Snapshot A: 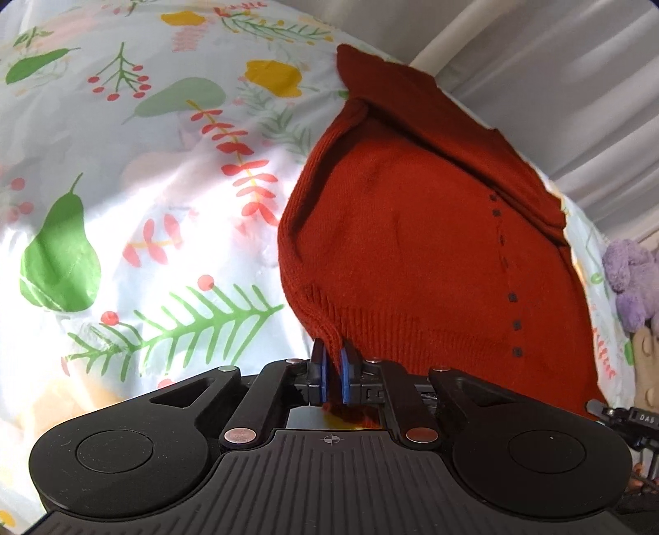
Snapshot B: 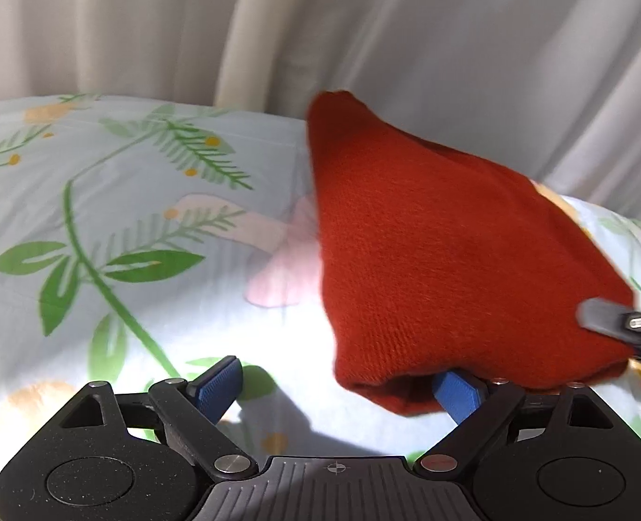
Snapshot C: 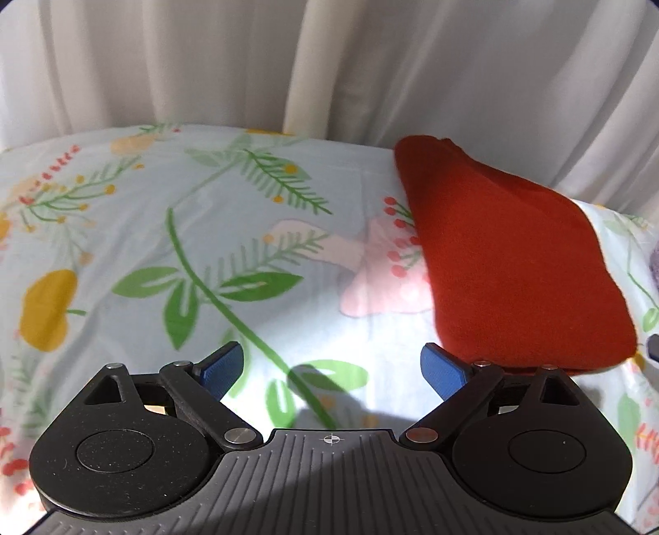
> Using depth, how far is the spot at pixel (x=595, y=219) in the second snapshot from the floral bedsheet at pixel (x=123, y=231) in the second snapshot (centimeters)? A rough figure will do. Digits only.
50
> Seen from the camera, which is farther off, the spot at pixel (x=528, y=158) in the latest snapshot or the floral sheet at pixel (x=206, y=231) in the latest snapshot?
spot at pixel (x=528, y=158) in the latest snapshot
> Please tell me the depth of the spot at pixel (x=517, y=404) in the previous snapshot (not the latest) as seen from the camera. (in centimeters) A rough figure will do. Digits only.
8
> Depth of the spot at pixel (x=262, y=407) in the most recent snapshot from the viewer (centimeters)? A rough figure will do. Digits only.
16
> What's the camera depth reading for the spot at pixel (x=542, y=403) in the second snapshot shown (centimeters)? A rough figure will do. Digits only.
8
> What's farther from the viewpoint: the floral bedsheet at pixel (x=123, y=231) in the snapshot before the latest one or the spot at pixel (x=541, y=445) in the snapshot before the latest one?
floral bedsheet at pixel (x=123, y=231) in the snapshot before the latest one
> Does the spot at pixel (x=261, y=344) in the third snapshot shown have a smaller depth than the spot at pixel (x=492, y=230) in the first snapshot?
Yes.
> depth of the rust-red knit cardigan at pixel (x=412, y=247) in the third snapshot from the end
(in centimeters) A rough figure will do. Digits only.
22
